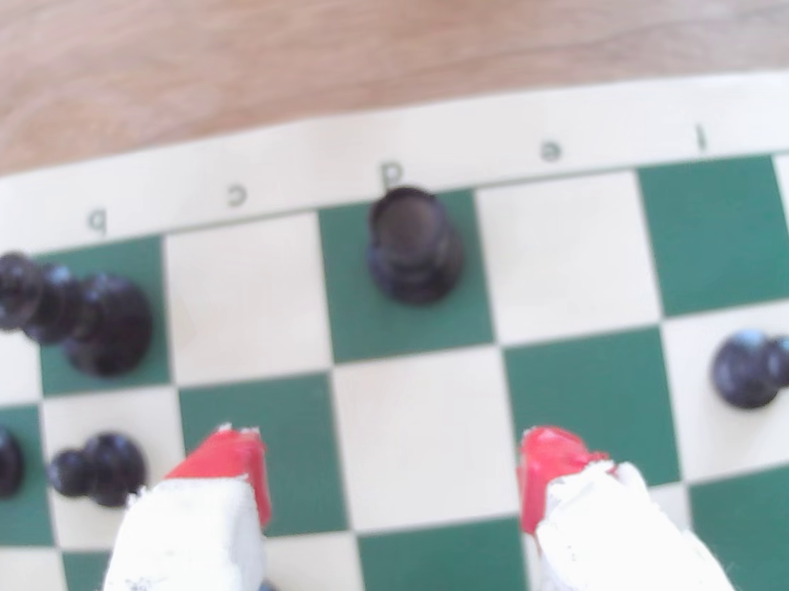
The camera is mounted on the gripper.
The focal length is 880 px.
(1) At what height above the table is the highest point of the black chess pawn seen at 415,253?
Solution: ~3.1 centimetres
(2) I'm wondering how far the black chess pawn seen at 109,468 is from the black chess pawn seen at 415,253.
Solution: ~8.6 centimetres
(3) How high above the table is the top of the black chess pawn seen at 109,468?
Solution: ~3.1 centimetres
